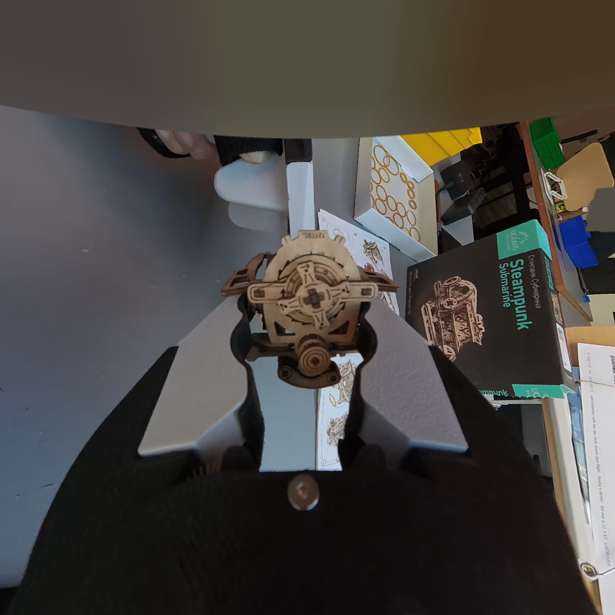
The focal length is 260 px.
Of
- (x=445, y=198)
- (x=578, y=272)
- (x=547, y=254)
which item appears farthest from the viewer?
(x=578, y=272)

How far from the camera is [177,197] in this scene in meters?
0.233

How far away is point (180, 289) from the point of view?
219mm

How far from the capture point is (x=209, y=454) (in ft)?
0.210

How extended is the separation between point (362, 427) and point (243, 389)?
0.115 ft

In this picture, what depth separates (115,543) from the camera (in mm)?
44

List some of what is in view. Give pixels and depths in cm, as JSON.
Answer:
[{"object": "dark kit box", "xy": [487, 320], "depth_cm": 30.8}]

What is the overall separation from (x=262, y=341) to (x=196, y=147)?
147mm

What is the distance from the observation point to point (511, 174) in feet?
6.123

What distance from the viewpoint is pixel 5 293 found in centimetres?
15.9

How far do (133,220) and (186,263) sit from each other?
4.9cm

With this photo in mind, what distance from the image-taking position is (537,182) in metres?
1.547

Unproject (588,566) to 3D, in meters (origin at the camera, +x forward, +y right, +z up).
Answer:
(0.271, 0.289, -0.268)

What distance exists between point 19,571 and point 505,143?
110.07 inches

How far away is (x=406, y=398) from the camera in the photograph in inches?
2.85

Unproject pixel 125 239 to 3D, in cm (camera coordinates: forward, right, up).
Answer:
(20.3, -14.1, 5.2)

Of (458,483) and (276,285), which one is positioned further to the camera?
(276,285)

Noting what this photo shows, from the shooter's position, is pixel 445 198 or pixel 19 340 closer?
pixel 19 340
